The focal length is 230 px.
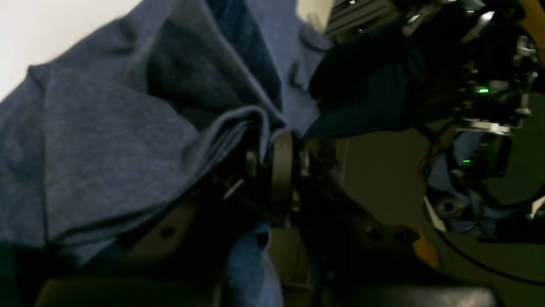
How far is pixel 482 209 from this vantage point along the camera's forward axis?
0.297 metres

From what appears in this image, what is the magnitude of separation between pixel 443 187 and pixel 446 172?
2.2 centimetres

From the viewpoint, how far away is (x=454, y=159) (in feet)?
1.015

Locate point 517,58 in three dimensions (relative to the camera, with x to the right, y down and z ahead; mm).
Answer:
(294, -120, 276)

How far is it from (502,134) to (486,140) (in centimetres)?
1.9

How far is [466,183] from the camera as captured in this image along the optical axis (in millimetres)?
303

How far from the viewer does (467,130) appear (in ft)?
0.985

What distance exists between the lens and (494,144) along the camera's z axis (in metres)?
0.284

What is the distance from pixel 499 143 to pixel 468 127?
0.122 feet

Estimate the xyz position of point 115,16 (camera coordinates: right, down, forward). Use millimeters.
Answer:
(-102, -88, 145)

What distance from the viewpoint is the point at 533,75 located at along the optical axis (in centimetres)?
27.2

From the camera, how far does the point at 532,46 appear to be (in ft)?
0.885

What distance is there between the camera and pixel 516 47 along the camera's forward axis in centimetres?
27.6
